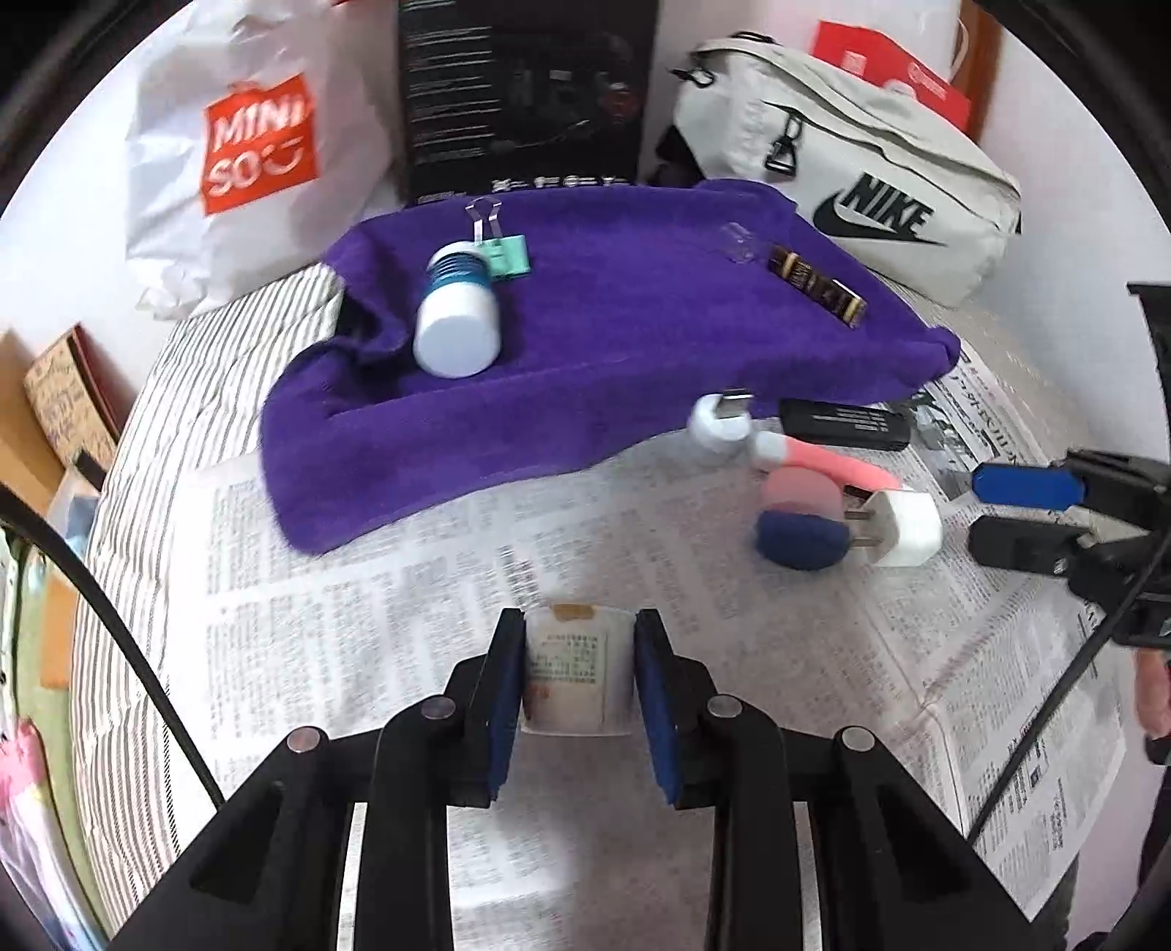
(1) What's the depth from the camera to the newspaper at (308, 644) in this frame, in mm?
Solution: 130 millimetres, roughly.
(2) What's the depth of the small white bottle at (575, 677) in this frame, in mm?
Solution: 96 millimetres, roughly.
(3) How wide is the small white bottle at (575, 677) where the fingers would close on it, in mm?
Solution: Somewhere near 25 millimetres.
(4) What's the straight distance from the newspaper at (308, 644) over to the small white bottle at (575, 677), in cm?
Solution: Somewhere around 9.9 centimetres.
